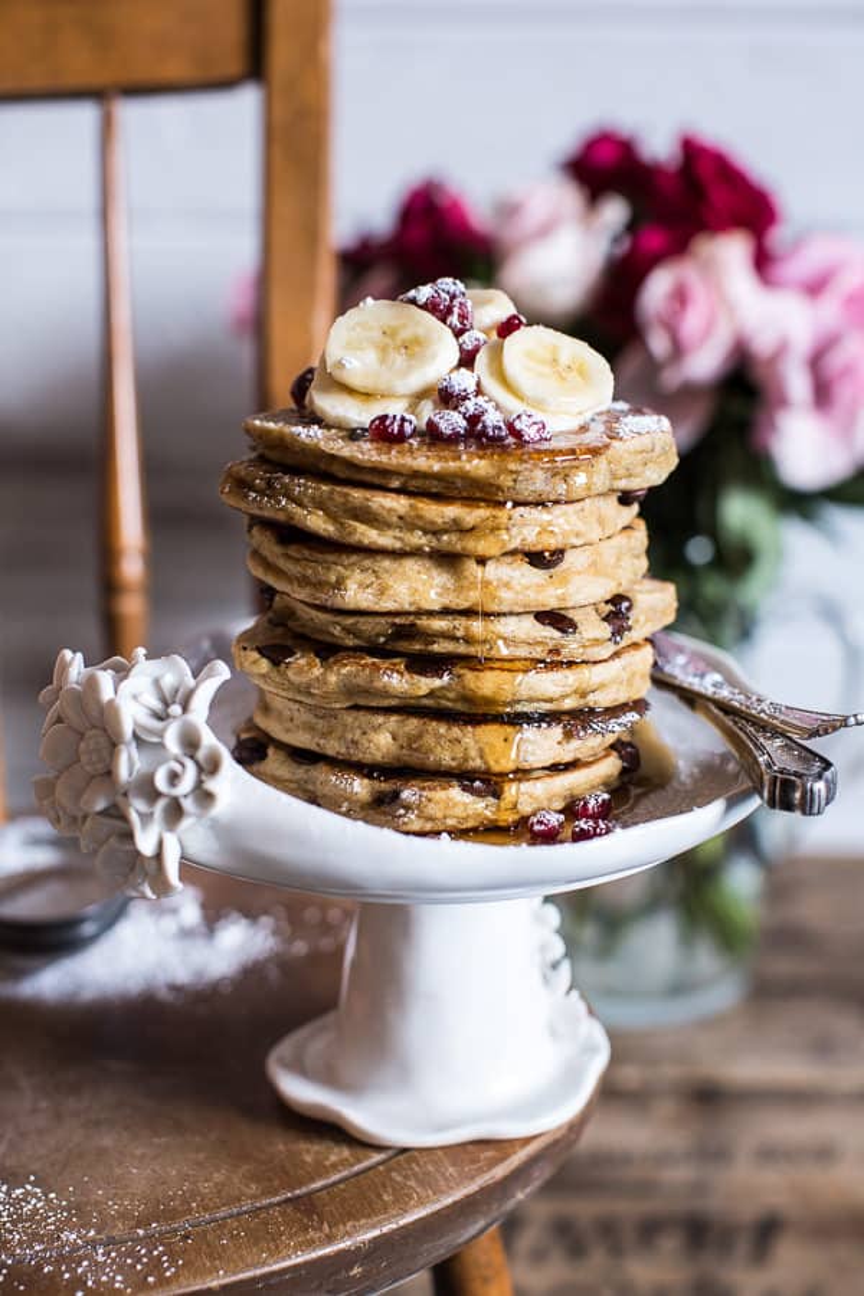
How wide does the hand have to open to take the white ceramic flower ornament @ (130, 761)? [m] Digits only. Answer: 0.044
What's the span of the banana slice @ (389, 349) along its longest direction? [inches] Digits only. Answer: 1.3
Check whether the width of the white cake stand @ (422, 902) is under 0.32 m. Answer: Yep
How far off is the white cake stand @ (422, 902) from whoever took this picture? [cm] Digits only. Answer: 57.0
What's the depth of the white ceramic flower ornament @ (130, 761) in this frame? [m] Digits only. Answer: 0.562
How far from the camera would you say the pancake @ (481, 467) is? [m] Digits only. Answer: 0.564
